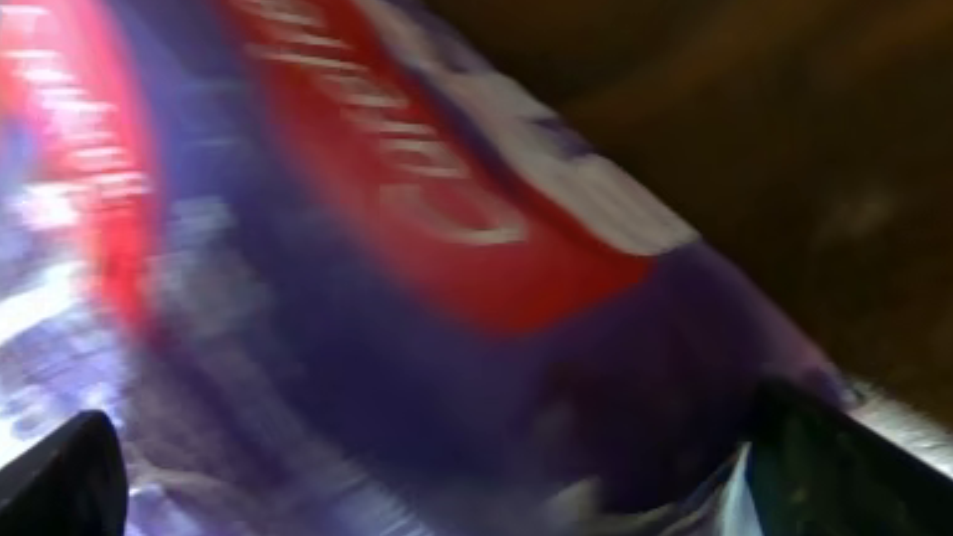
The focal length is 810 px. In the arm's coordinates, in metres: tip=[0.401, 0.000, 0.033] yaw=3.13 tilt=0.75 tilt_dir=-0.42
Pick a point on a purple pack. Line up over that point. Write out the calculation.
Purple pack: at (423, 351)
Going straight down, the gripper lands at: (410, 465)
Offset right in the image ≈ 0.007 m
Offset up in the image ≈ 0.018 m
Image right, in the arm's axes = (cos(yaw), sin(yaw)) = (cos(3.13), sin(3.13)) = (-1.000, 0.012)
Image up, in the arm's axes = (-sin(yaw), cos(yaw)) = (-0.012, -1.000)
Move = offset right × image right + offset up × image up = 0.007 × (-1.000, 0.012) + 0.018 × (-0.012, -1.000) = (-0.007, -0.018) m
New position = tip + move = (0.401, 0.000) + (-0.007, -0.018) = (0.394, -0.018) m
Distance to move = √((-0.007)² + (-0.018)²) = 0.019 m
Lined up before moving (within 0.02 m)? 0.019 < 0.02, so yes
